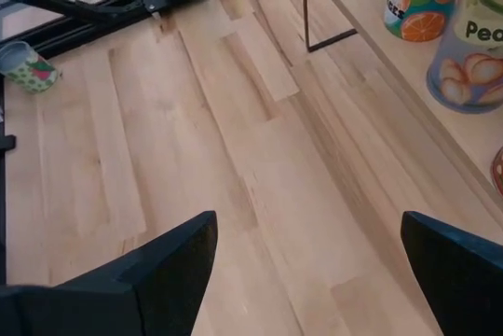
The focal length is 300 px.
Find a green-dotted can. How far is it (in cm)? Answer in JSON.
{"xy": [18, 62], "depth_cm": 48.8}
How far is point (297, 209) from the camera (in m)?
0.383
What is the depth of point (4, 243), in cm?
41.4
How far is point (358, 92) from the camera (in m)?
0.446
